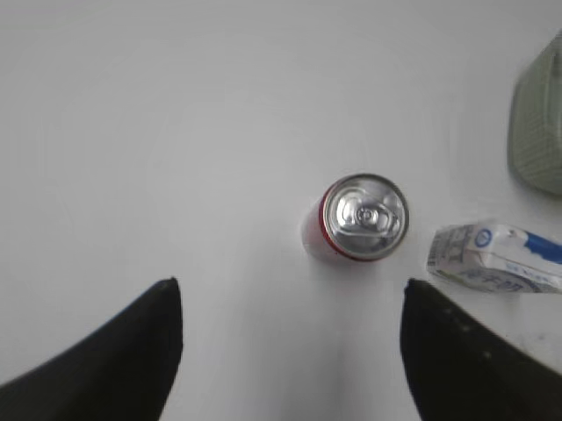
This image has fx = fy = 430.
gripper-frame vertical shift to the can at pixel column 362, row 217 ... 2.8cm down
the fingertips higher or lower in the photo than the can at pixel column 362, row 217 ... lower
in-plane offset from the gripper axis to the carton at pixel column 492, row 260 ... 13.7cm right, 6.9cm down
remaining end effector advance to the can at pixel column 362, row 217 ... 13.6cm
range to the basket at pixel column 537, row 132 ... 37.9cm
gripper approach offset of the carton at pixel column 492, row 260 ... 15.9cm
